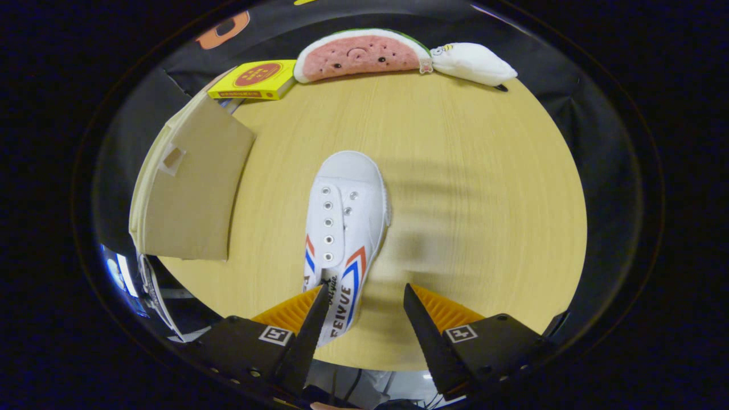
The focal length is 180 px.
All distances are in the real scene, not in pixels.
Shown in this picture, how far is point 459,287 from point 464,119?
266mm

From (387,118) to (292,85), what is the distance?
29.9 cm

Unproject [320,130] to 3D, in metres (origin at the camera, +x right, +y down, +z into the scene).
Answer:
(-0.076, -0.141, 0.254)

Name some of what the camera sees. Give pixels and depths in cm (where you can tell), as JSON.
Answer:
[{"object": "white canvas shoe", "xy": [344, 228]}, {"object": "round wooden table", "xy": [455, 171], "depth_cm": 20.1}, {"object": "white plush", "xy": [472, 62]}, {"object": "cardboard storage box", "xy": [188, 188]}, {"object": "yellow box", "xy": [253, 80]}, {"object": "watermelon-slice plush", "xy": [361, 54]}]

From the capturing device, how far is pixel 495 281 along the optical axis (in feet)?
0.51

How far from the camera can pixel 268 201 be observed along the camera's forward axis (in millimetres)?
227

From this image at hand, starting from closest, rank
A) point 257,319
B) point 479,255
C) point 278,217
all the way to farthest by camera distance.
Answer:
point 257,319 → point 479,255 → point 278,217

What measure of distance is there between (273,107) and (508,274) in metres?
0.53

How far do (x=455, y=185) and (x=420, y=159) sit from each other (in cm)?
5.7

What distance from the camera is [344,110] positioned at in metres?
0.26

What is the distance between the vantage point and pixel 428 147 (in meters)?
0.22

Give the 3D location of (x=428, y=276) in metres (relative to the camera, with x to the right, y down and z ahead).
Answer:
(0.059, 0.078, 0.169)

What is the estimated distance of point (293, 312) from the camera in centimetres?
9.2

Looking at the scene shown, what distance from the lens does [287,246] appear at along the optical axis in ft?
0.67

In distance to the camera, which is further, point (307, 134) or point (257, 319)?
point (307, 134)

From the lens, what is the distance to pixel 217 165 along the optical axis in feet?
0.64

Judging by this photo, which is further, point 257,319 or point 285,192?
point 285,192

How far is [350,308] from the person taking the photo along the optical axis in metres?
0.14
